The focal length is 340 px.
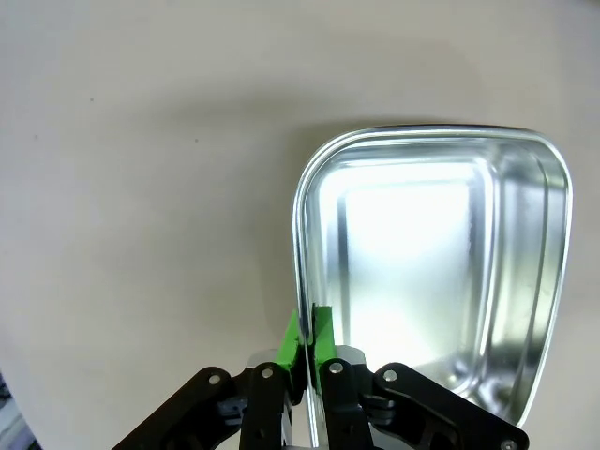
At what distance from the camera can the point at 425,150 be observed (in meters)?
0.164

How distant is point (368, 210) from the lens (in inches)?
6.81

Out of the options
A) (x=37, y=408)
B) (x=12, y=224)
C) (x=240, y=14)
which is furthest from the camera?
(x=37, y=408)

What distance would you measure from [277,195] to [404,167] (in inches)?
2.71

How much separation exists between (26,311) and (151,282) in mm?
129

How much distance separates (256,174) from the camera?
7.04 inches

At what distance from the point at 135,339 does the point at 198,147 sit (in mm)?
135

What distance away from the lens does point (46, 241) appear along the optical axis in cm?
18.7

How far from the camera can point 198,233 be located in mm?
186

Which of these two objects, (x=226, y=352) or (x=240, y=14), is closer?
(x=240, y=14)

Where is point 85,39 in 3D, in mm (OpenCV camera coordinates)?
(-132, -117, 156)

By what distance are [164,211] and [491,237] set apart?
190 millimetres

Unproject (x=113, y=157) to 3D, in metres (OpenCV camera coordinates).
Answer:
(-0.109, -0.043, 0.175)

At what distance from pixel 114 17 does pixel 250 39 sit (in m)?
0.089

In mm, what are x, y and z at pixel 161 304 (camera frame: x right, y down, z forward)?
(-87, 46, 197)

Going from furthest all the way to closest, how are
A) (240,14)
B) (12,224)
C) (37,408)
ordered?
(37,408)
(12,224)
(240,14)

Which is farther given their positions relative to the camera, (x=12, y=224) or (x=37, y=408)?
(x=37, y=408)

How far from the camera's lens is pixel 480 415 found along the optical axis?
74 millimetres

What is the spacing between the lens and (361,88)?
16.8 cm

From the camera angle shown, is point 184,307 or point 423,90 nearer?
point 423,90

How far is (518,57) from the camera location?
16.1 centimetres

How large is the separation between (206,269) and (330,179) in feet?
0.287

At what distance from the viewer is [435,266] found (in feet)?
0.601
